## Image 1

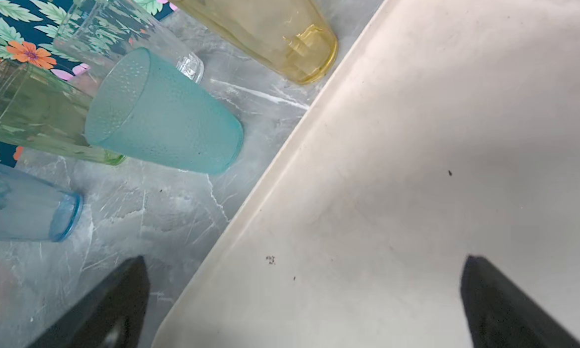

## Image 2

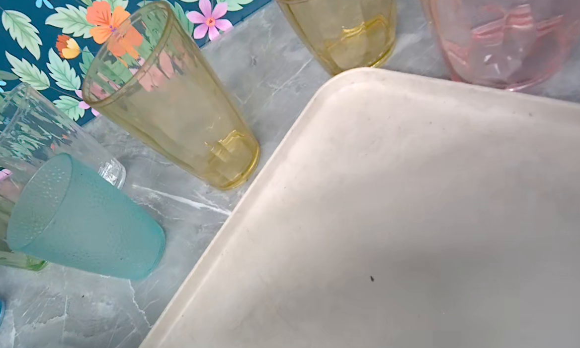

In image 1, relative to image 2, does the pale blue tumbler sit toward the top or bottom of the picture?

top

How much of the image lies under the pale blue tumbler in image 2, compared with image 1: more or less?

less

